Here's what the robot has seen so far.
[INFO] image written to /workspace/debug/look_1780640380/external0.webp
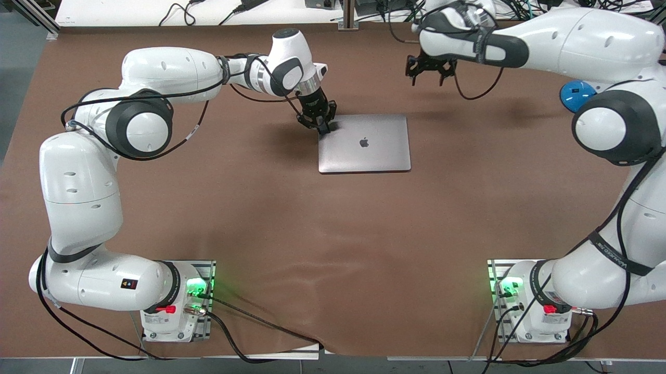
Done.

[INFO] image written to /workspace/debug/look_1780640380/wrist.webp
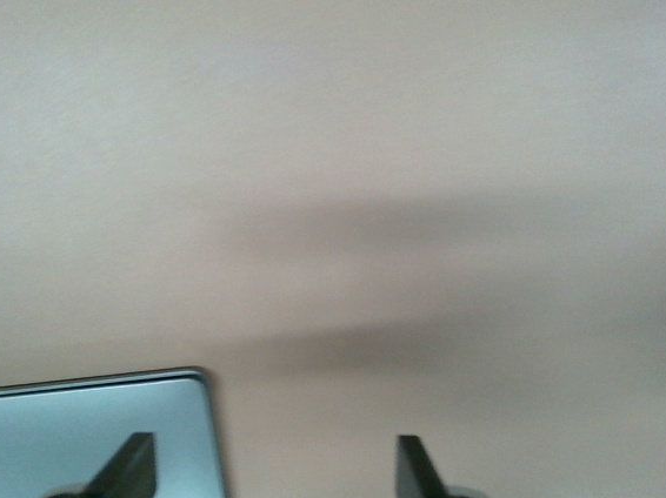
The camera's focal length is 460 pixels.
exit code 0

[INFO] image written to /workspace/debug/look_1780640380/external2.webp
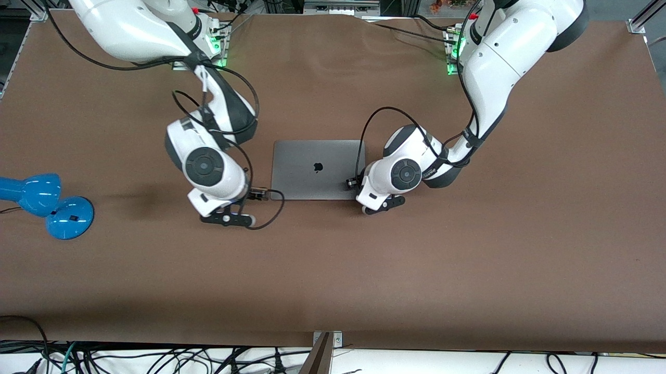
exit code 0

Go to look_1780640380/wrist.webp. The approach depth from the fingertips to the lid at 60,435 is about 12.0 centimetres.
